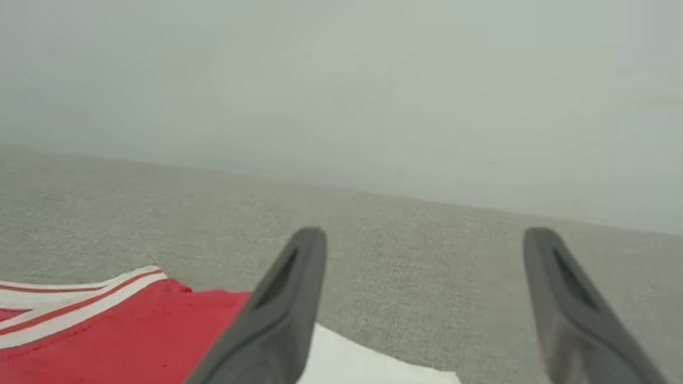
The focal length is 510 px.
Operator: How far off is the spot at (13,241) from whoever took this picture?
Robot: 0.374 meters
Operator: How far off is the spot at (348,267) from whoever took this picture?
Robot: 0.330 meters
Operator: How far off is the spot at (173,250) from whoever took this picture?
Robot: 0.356 meters
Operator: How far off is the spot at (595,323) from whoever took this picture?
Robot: 0.074 meters
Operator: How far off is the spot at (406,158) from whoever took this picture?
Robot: 0.594 meters
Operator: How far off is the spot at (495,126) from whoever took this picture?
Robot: 0.540 meters
